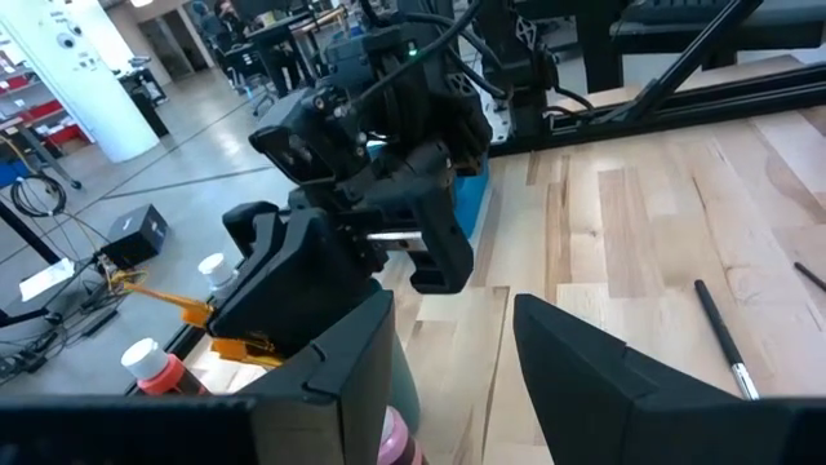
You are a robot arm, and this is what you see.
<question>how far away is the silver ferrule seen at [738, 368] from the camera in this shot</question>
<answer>27.2 cm</answer>
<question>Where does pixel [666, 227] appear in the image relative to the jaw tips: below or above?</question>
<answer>above</answer>
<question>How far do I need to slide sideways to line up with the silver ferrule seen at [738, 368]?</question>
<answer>20.1 cm right</answer>
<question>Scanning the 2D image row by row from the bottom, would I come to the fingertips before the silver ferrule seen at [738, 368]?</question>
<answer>no</answer>
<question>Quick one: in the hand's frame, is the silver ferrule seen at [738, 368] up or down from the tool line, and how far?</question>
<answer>11.9 cm down</answer>
